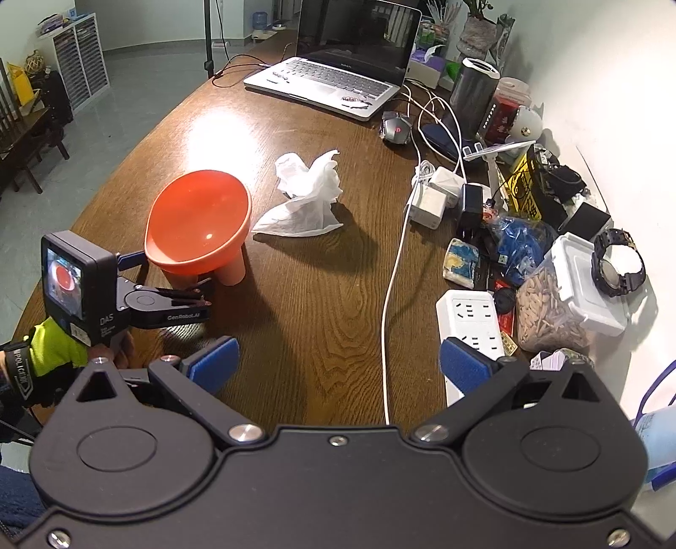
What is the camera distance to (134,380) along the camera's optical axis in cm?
7.8

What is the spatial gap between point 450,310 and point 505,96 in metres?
0.53

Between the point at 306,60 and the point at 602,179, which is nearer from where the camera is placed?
the point at 602,179

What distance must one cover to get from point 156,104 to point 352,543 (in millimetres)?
2666

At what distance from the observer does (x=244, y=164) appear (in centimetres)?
48.3

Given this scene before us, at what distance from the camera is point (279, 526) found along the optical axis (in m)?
0.04

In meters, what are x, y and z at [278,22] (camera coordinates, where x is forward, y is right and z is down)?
(2.754, -0.732, -2.895)

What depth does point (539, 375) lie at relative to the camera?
0.08 m

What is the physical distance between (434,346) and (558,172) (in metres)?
0.32

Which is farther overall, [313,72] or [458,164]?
[313,72]

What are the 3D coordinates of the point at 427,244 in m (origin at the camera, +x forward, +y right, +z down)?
(0.435, 0.121, -0.040)

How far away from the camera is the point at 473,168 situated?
552mm

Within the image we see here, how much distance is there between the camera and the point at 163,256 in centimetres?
30.7

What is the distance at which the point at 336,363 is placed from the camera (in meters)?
0.33

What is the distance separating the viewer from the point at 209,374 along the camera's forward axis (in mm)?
104

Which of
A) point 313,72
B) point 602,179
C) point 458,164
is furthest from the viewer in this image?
point 313,72

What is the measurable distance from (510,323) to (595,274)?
0.452ft

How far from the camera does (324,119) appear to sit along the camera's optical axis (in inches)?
22.83

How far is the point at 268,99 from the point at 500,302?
0.60m

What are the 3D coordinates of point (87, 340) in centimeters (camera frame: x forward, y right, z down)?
(18.3, -19.7, 5.2)

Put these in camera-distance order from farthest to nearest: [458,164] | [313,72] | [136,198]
1. [313,72]
2. [458,164]
3. [136,198]

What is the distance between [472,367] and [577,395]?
1.64 inches
